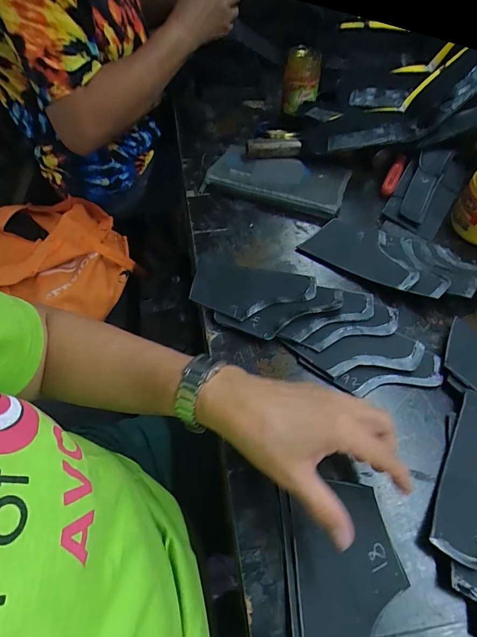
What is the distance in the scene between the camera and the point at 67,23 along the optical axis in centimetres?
55.5

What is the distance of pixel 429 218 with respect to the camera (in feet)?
1.663

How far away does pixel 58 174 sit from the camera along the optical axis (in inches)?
30.79

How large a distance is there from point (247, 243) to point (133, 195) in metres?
0.429

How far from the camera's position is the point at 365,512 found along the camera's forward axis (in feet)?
0.974

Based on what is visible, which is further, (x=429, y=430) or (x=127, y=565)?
(x=429, y=430)

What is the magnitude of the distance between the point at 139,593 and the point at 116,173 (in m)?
0.724

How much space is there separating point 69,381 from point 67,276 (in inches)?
16.64

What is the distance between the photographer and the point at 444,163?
1.683 feet

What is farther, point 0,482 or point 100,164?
point 100,164

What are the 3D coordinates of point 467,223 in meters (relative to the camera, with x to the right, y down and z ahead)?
(0.296, -0.123, 0.468)

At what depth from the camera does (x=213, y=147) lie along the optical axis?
0.622 m

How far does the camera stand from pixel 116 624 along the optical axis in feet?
0.676

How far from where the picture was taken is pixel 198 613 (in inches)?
11.56

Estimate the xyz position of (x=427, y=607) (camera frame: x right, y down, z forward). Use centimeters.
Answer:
(14.1, 21.5, 26.9)

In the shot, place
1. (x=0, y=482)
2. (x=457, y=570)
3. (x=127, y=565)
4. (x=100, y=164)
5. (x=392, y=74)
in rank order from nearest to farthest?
(x=0, y=482)
(x=127, y=565)
(x=457, y=570)
(x=392, y=74)
(x=100, y=164)

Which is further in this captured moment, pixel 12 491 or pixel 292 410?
pixel 292 410

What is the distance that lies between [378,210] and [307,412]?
0.373 meters

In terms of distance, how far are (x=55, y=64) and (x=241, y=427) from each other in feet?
1.946

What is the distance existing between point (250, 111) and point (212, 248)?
1.135ft

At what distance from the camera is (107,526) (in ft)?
0.734

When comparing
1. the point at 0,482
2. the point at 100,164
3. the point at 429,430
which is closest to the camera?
the point at 0,482

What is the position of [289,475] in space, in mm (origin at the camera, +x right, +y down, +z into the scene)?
(35, 108, 250)
